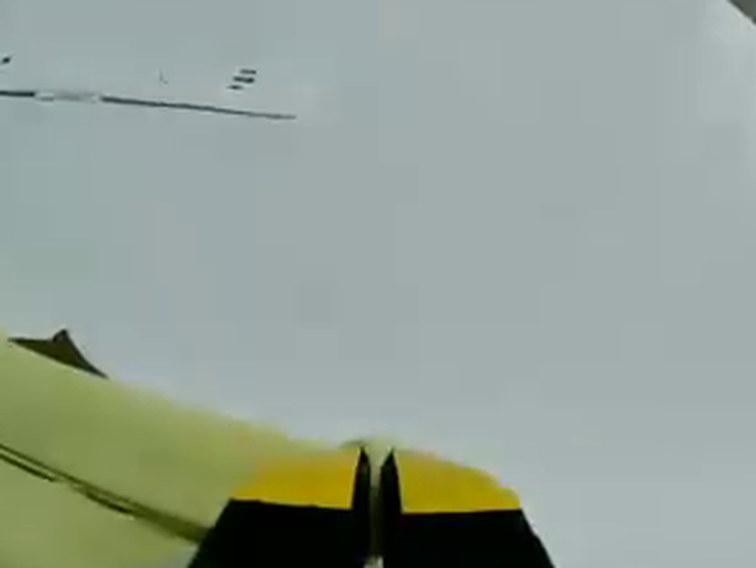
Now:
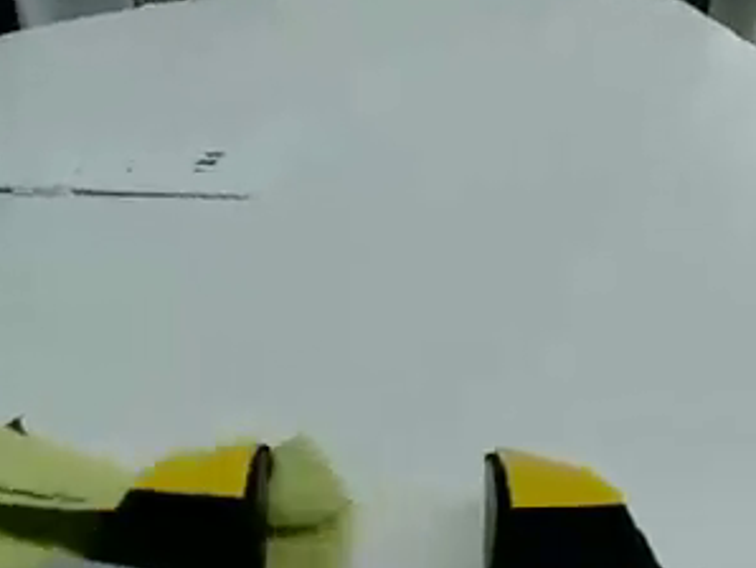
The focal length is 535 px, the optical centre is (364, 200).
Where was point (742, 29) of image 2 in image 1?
[747, 8]
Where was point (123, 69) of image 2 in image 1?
out of view
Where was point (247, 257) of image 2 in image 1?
[287, 176]
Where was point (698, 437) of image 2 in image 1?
[697, 383]
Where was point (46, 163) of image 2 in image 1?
[67, 69]
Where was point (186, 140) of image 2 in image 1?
[217, 56]
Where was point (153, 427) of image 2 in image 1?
[203, 339]
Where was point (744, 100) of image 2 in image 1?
[750, 83]
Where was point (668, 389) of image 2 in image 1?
[673, 337]
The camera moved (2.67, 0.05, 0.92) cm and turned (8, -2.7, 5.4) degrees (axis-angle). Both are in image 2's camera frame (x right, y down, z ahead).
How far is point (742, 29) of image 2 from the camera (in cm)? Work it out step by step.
In image 1: (747, 8)
Lens distortion: too large to triangulate
Depth by eye: about 228.3 cm
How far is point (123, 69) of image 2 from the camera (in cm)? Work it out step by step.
In image 1: out of view, so can't triangulate
Depth by eye: about 47.0 cm
